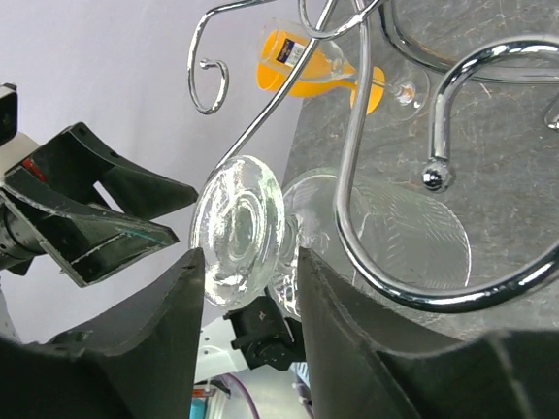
Question: What's the distance between the point at (43, 272) and the point at (130, 174)? Answer in centimeters. No need to be exact.
Answer: Close to 50 cm.

Question: What's the depth of the point at (3, 176) in this frame? Answer in centimeters. No need to be exact.
Answer: 28 cm from the camera.

Question: camera to the point at (485, 233) distance pls
Answer in centimeters. No need to be exact.
Answer: Looks like 44 cm.

Question: Judge whether the point at (130, 174) lies more than 43 cm away from the camera.
Answer: No

Question: Is the point at (43, 272) nearer the camera than the point at (191, 273), or is it the reverse?
Answer: It's the point at (191, 273).

Question: Between the point at (458, 192) and the point at (260, 149), which is nearer the lens?
Answer: Should be the point at (458, 192).

Question: how far is it the point at (191, 273) to the point at (260, 149)
Answer in centimeters. No need to be exact.
Answer: I get 76 cm.

